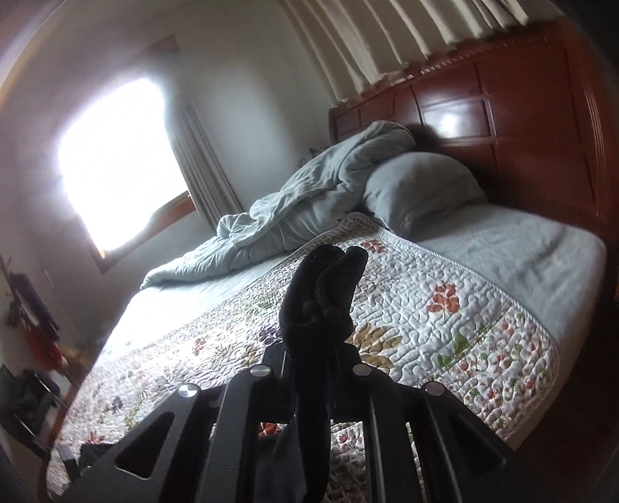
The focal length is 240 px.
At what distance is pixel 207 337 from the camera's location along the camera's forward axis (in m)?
0.65

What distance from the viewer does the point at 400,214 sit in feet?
2.05

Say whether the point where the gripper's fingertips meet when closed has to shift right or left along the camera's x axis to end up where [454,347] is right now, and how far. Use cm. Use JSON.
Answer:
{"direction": "right", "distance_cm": 22.0}

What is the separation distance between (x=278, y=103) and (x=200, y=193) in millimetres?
1126

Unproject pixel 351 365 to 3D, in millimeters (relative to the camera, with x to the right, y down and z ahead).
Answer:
(16, 39, 85)

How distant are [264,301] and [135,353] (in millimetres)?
666

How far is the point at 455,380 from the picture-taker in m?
0.25

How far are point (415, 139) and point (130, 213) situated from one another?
8.177 ft

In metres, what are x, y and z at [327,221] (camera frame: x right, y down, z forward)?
(0.063, -0.143, 0.810)

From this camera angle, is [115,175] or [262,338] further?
[115,175]

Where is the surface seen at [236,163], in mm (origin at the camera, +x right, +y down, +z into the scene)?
(-647, -887, 1899)

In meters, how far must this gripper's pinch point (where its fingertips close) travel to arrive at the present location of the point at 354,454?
0.25

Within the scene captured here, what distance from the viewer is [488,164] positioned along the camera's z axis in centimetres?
57.2

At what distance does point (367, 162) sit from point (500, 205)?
1.672ft

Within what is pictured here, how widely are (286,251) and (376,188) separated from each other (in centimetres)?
43.3

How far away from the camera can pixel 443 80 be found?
575mm

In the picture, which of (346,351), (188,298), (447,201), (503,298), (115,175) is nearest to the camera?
(346,351)

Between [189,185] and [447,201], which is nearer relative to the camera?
[447,201]

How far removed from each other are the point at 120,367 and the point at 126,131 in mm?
2232

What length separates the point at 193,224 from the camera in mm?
2036

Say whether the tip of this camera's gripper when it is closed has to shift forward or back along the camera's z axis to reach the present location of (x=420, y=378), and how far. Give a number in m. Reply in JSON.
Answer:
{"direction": "forward", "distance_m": 0.156}

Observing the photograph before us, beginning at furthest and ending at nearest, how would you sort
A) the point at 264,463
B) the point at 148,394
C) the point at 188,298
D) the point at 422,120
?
the point at 188,298 > the point at 422,120 > the point at 148,394 > the point at 264,463

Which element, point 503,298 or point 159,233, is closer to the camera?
point 503,298

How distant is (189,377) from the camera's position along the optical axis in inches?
19.42

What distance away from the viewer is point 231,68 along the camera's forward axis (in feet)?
5.34

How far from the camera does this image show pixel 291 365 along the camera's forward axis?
92mm

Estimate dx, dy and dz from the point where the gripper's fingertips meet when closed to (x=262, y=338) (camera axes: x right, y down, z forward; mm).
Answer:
(-112, 139, 401)
